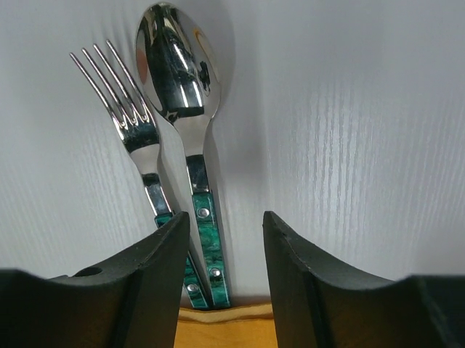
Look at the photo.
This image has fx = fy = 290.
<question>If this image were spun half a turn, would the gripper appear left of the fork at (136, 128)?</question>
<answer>Yes</answer>
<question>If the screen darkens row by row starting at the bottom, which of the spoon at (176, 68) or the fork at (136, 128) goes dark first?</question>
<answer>The fork</answer>
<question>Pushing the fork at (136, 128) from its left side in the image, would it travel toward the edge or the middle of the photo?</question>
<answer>The middle</answer>
